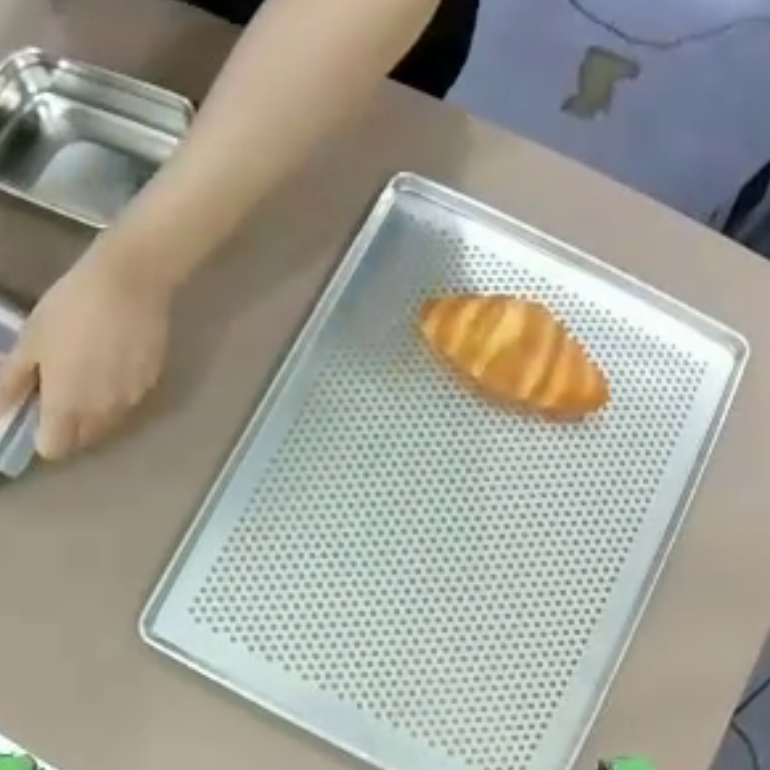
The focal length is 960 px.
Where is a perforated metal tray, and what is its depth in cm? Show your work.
Position in the image: (416, 567)
Opposite edges: (264, 402), (647, 593)
Span in the image = sqrt((647 - 264)^2 + (593 - 402)^2) = 428 px
Real span: about 30.7 cm
Distance = focal length * real span / span in the image = 960 * 30.7 / 428 = 68.9 cm
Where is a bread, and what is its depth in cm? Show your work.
Position in the image: (506, 345)
Opposite edges: (454, 296), (583, 414)
Span in the image = sqrt((583 - 454)^2 + (414 - 296)^2) = 175 px
Real span: about 12.3 cm
Distance = focal length * real span / span in the image = 960 * 12.3 / 175 = 67.5 cm
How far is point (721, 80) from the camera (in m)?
1.747
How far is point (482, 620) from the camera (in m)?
0.650
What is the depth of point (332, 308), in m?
0.697
